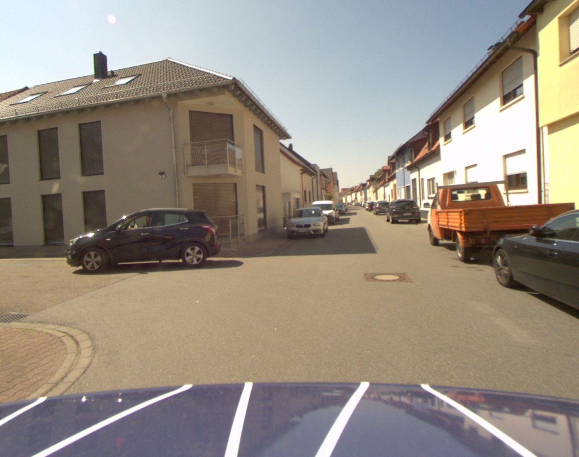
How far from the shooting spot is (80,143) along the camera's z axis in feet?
43.4

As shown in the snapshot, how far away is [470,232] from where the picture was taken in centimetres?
781

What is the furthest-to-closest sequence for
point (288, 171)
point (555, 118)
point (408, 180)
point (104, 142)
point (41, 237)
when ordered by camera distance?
point (408, 180), point (288, 171), point (41, 237), point (104, 142), point (555, 118)

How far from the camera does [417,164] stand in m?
28.5

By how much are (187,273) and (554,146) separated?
10500mm

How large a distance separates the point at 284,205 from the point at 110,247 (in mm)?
15797

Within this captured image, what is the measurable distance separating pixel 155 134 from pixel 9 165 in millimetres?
7564

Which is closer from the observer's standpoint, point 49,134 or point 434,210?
point 434,210

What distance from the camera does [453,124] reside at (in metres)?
19.1

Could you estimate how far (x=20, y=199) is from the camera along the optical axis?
1398 centimetres

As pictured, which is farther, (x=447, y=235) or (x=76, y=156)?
(x=76, y=156)

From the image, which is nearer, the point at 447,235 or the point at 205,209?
the point at 447,235

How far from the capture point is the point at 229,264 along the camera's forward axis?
1048 centimetres

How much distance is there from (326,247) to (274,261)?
3361 mm

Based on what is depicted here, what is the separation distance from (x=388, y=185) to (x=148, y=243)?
5224 cm

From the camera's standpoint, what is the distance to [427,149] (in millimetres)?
26876

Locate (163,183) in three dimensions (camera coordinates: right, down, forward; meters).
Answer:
(-4.92, -1.76, 12.72)

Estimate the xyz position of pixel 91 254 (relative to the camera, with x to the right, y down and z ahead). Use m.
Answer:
(-5.15, 0.68, 8.34)

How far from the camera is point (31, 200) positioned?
13.9 meters

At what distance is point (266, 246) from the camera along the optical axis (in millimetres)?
14385

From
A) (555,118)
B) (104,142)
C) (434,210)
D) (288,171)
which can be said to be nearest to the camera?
(555,118)

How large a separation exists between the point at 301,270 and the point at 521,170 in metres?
8.70

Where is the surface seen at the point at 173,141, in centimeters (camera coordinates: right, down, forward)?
(-445, -327, 1236)
